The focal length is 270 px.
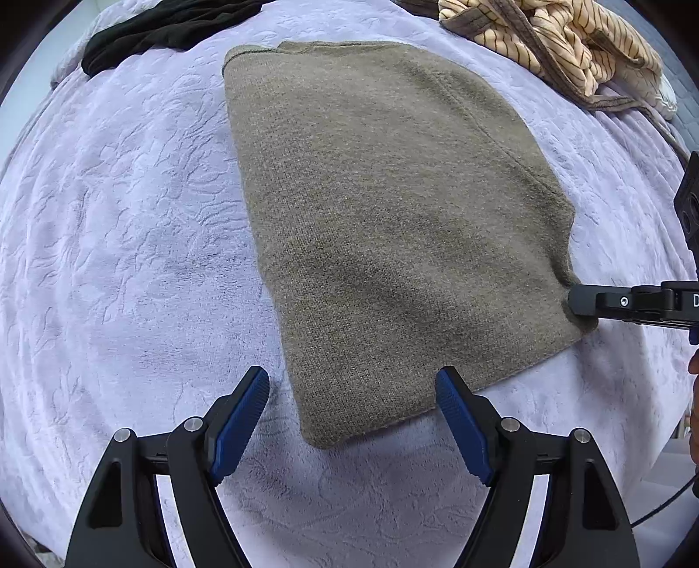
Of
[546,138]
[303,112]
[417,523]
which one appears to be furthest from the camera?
[546,138]

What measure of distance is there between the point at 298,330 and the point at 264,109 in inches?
5.75

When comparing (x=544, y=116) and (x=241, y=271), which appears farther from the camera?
(x=544, y=116)

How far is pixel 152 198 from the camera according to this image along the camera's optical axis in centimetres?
14.9

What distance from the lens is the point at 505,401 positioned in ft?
0.450

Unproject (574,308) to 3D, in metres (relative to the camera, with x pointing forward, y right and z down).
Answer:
(0.148, 0.166, 0.009)

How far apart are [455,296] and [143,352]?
0.627 ft

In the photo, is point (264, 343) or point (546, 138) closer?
point (264, 343)

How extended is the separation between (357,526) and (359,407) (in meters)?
0.075

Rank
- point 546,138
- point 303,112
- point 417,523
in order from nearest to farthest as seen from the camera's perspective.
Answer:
1. point 417,523
2. point 303,112
3. point 546,138

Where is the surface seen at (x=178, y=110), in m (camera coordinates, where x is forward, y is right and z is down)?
(0.163, -0.159, -0.171)

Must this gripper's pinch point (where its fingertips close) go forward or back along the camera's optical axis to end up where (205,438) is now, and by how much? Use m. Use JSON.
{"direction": "back", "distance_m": 0.064}

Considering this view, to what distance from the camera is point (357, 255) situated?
0.132 metres

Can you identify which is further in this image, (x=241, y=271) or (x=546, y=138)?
(x=546, y=138)

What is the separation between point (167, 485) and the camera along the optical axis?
110 millimetres

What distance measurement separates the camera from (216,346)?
0.440 feet

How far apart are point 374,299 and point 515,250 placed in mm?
108

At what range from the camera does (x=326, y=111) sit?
0.146 meters

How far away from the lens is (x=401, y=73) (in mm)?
169

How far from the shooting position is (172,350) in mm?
131

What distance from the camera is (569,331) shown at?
14.6 centimetres

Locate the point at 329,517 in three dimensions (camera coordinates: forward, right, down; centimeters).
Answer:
(11.0, -1.2, 12.2)

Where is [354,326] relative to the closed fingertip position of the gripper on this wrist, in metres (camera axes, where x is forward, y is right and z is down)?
(0.001, 0.002, -0.020)

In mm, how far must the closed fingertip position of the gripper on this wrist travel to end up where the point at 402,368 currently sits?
27

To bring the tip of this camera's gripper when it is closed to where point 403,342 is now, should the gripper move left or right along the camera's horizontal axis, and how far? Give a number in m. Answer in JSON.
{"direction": "right", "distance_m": 0.027}

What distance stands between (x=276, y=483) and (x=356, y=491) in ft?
0.143

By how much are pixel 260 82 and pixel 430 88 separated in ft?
0.461
